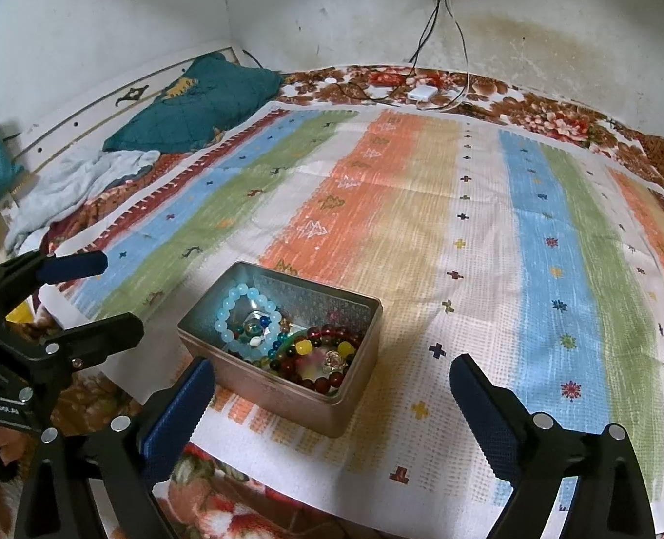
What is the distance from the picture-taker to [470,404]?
0.290 ft

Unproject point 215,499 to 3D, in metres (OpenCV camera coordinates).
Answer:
(-0.081, 0.156, 0.149)

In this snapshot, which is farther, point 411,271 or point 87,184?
point 87,184

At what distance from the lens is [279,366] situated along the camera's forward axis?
0.247 meters

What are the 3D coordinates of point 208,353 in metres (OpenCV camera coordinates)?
(-0.090, 0.060, 0.199)

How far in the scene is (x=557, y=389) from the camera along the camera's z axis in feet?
0.655

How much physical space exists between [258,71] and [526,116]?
94.5 centimetres

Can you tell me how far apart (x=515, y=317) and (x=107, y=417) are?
43.6cm

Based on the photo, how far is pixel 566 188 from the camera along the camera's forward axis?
17.23 inches

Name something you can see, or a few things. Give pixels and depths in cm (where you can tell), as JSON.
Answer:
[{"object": "teal pillow", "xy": [202, 107], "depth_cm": 72.7}, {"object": "pale blue bead bracelet", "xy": [241, 314]}, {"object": "floral bedspread", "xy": [265, 536]}, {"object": "dark red bead bracelet", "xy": [333, 351]}]

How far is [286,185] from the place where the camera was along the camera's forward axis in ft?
1.616

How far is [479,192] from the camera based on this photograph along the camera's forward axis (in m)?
0.433

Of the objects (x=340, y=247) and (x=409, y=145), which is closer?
(x=340, y=247)

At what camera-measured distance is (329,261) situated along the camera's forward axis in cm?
35.4

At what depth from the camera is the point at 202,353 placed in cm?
20.7

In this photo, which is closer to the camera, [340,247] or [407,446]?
[407,446]

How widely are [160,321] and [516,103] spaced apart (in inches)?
42.36

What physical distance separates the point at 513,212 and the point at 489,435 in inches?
16.24
